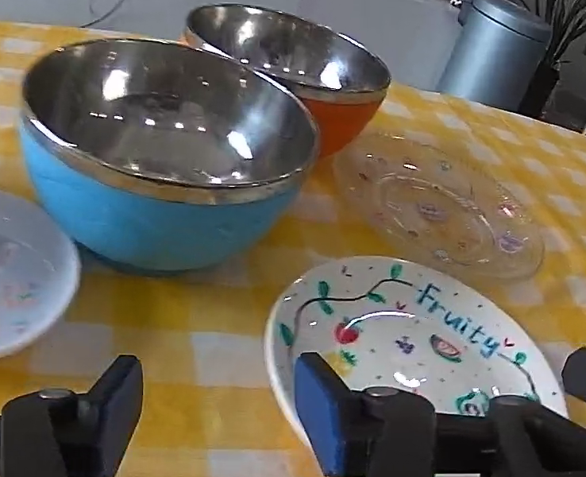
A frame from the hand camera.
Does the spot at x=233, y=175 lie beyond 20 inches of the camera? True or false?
False
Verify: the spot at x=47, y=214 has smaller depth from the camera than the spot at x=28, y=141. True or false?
False
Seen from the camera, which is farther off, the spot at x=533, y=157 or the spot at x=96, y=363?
The spot at x=533, y=157
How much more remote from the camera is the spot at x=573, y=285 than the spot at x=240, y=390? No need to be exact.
6 inches
